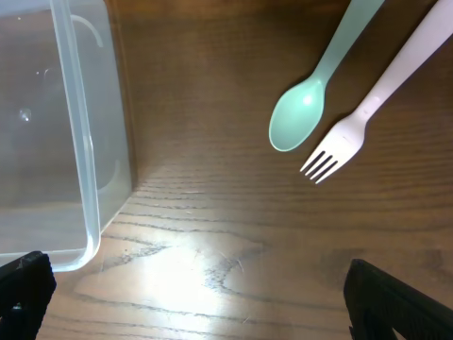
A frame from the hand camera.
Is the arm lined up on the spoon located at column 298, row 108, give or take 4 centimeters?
No.
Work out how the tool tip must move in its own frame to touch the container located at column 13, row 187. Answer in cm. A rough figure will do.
Left by 16 centimeters, down by 6 centimeters, forward by 17 centimeters.
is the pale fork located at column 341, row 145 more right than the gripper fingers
Yes.
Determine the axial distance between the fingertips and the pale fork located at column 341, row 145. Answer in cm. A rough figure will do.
Around 14 centimeters.
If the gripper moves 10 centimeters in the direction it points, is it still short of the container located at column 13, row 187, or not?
Yes.
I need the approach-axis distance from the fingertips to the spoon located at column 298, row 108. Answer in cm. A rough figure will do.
Around 15 centimeters.
